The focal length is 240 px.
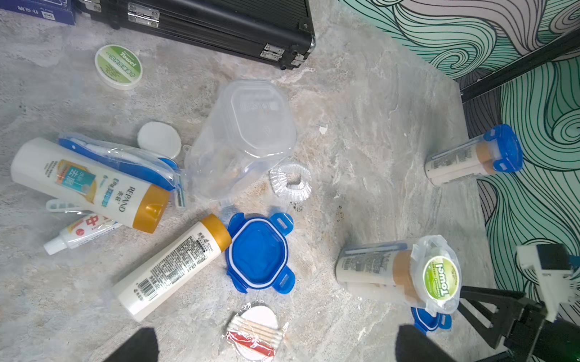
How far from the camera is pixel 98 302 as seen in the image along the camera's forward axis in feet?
0.705

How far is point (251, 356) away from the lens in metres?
0.274

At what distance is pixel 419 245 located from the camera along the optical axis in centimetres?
27.3

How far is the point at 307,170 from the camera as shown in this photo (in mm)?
388

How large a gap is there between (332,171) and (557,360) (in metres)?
0.353

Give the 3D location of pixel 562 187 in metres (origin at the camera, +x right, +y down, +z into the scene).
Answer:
(0.667, 0.018, 0.637)

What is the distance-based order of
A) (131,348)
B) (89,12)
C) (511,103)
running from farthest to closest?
(511,103) → (89,12) → (131,348)

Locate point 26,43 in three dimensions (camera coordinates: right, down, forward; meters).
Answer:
(-0.264, -0.129, 0.236)

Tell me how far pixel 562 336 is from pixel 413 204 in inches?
10.37

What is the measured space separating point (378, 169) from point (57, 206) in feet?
1.565

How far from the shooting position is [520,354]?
31.1 centimetres

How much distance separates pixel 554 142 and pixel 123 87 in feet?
3.100

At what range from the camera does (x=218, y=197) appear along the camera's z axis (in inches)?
11.42

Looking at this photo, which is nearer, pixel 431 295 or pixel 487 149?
pixel 431 295

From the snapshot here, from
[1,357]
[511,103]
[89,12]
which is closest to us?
[1,357]

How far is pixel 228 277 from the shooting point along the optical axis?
0.284 metres

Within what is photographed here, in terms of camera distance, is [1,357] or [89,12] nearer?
[1,357]

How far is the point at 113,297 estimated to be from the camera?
0.729ft

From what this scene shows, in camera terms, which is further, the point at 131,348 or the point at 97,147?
the point at 97,147

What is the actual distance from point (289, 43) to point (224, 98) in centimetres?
22.0

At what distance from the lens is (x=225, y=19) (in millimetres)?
304

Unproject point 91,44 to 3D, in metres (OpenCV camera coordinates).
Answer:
(-0.222, -0.143, 0.267)

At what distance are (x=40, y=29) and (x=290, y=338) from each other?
0.432 m
